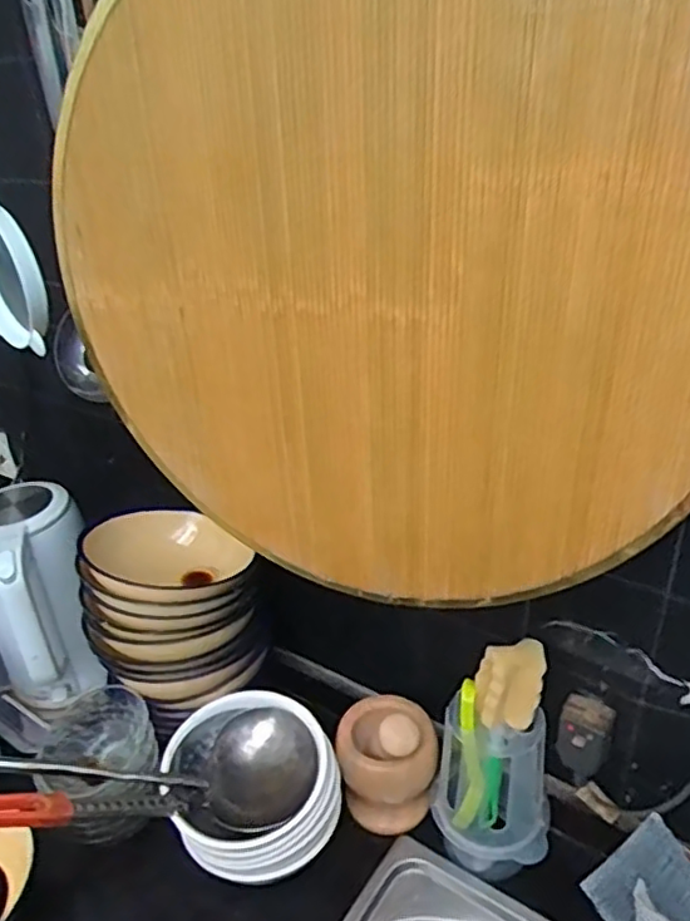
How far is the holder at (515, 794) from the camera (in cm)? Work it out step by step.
Edges: (459, 692), (500, 881)
Actual size ≈ 18.3 cm
Size in pixels = √((500 − 459)² + (881 − 692)²) = 193 px
Focal length ≈ 730 px
Depth = focal length × actual size ÷ size in pixels = 730 × 18.3 ÷ 193 = 69.2 cm
